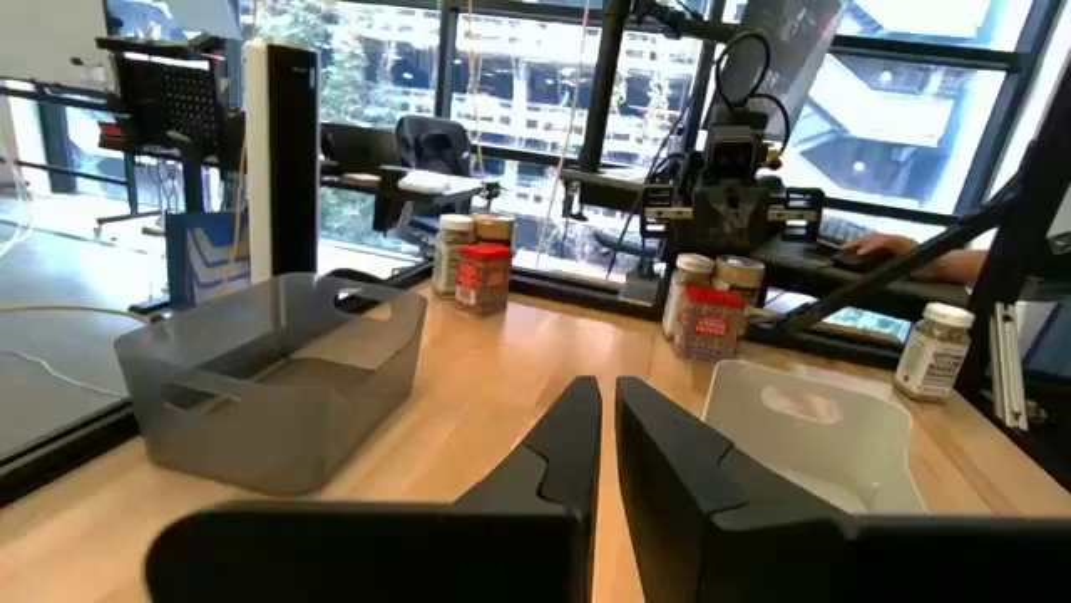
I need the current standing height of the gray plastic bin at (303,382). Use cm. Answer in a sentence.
As it sits, the gray plastic bin at (303,382) is 8.2 centimeters tall.
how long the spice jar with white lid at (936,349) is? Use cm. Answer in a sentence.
The real-world length of the spice jar with white lid at (936,349) comes to approximately 10.8 centimeters.
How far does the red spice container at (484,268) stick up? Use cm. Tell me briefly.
The red spice container at (484,268) stands 7.7 centimeters high.
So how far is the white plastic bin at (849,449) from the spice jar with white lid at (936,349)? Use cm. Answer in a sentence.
The distance separating the white plastic bin at (849,449) and the spice jar with white lid at (936,349) is roughly 28.1 centimeters.
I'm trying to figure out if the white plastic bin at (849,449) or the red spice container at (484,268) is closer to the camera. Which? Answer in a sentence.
Of the white plastic bin at (849,449) and the red spice container at (484,268), the one in front from the camera's view is the white plastic bin.
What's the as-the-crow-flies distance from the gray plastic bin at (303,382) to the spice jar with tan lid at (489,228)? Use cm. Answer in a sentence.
The spice jar with tan lid at (489,228) lies at a distance from the gray plastic bin at (303,382) of about 32.9 centimeters.
